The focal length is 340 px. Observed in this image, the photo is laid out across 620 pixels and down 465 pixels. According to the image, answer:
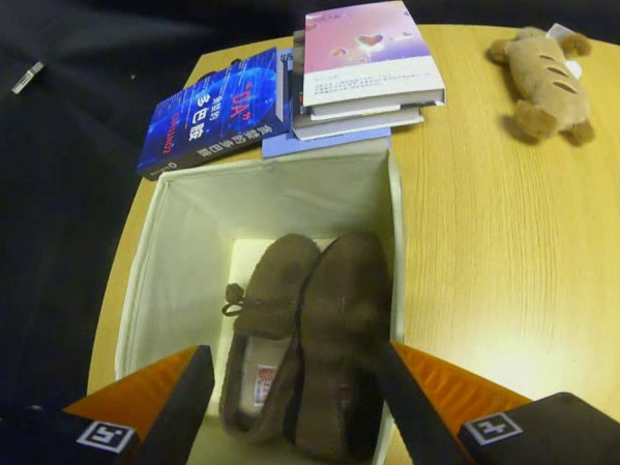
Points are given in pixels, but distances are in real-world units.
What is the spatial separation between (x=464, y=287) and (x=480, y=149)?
199 mm

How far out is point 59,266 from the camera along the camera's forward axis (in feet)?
2.250

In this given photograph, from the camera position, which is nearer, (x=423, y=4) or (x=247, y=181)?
(x=247, y=181)

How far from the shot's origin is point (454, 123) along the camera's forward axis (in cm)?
40.3

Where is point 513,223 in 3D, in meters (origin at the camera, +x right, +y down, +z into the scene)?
(0.229, -0.009, 0.333)

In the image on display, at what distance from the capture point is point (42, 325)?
0.627m

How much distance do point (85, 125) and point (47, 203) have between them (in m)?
0.266

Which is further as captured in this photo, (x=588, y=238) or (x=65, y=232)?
(x=65, y=232)

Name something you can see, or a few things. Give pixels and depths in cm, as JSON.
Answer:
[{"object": "blue book", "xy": [215, 112], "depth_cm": 44.5}, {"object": "wooden tabletop", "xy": [557, 267], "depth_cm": 29.7}, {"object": "plush toy", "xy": [547, 91], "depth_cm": 31.0}, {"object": "open cream fabric storage box", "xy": [164, 246], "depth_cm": 26.8}]

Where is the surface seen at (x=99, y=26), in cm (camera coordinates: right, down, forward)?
(-49.9, -56.1, 54.6)

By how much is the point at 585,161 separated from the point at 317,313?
397 mm

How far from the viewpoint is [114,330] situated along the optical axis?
429mm

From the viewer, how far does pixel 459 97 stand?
0.417 meters

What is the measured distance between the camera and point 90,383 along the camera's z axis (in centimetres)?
41.4

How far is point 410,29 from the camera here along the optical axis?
0.363 m

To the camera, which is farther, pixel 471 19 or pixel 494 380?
pixel 471 19

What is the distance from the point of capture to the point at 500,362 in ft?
0.927

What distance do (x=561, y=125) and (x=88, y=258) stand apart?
3.349 ft
